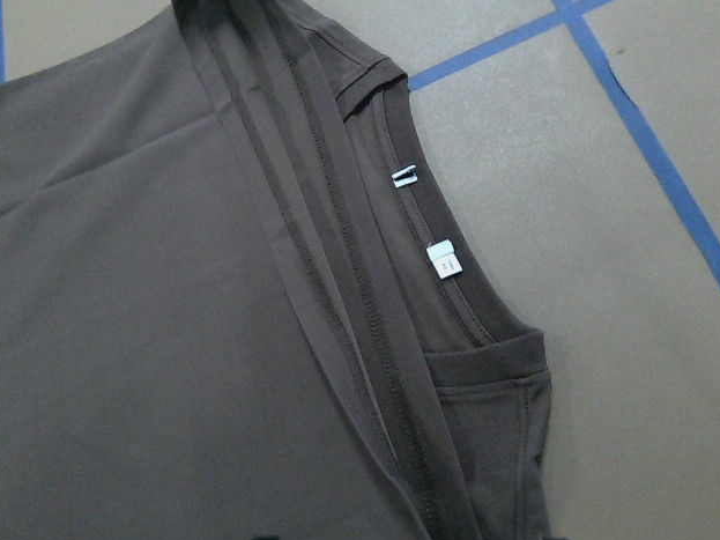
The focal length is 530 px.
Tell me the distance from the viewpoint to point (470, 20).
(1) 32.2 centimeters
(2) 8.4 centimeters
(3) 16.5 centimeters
1
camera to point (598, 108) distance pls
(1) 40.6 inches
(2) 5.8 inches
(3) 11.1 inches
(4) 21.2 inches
3
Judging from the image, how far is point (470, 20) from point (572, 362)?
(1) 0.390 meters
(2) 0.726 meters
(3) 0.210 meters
3
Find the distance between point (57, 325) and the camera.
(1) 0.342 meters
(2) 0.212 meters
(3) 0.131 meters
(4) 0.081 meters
1
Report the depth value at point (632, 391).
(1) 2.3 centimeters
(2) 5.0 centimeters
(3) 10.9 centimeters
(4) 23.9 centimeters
4
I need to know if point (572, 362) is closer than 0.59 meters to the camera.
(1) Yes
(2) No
1
